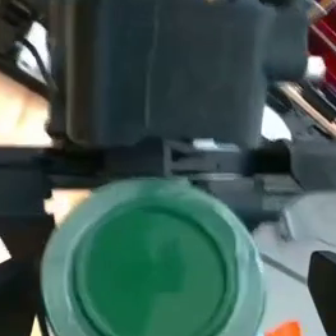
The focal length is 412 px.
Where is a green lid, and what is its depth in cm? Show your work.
Location: (151, 271)
Edges: (41, 290), (263, 283)
Apparent size = √((263 − 41)² + (290 − 283)²) = 222 px
Actual size ≈ 4.3 cm
Depth = focal length × actual size / apparent size = 412 × 4.3 / 222 = 8.0 cm
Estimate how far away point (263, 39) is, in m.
0.094
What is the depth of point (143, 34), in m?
0.090
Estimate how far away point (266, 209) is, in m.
0.162
